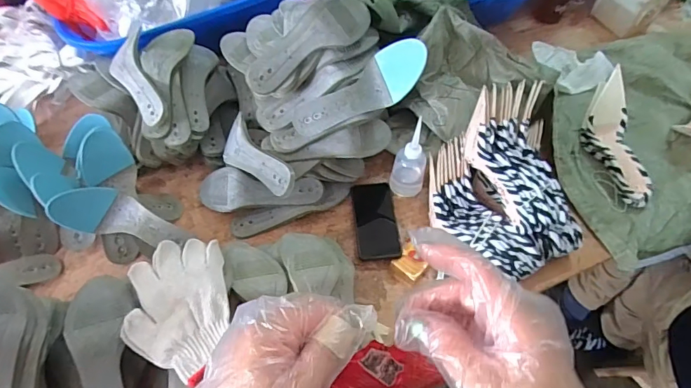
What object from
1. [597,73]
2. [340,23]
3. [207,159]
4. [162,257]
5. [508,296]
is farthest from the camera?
[597,73]

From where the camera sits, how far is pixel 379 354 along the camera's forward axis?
0.304 metres

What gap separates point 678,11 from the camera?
120.3 cm

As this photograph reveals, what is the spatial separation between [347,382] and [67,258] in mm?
674

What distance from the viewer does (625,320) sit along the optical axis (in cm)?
123.1

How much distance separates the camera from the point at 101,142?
73.3 centimetres

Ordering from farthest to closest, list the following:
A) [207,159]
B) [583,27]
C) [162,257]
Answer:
[583,27], [207,159], [162,257]

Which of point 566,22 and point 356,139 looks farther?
point 566,22

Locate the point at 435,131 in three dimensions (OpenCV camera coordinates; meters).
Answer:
(0.175, -0.122, 0.842)

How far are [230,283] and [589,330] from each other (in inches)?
49.14

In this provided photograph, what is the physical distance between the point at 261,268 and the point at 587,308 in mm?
977

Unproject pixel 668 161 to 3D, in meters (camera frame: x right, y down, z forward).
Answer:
(0.671, -0.068, 0.901)

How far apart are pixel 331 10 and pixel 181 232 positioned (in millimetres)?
458

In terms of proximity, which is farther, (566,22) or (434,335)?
(566,22)

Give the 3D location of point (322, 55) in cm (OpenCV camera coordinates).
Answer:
(-3.8, -23.4, 73.2)

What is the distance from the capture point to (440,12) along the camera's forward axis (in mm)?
821

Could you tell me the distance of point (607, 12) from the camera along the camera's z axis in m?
1.141

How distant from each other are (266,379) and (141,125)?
0.668m

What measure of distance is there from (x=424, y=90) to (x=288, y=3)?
11.72 inches

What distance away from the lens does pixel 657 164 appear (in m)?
0.894

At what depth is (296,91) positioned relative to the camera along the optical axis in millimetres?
738

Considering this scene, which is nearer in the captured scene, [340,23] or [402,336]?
[402,336]

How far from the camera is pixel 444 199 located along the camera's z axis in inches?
29.49
